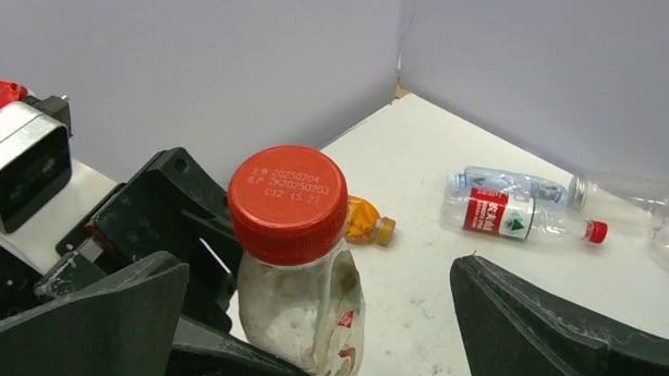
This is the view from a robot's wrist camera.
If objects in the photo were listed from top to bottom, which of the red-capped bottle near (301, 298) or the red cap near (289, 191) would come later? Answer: the red-capped bottle
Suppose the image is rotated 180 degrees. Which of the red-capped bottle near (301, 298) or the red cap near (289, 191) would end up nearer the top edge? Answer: the red-capped bottle
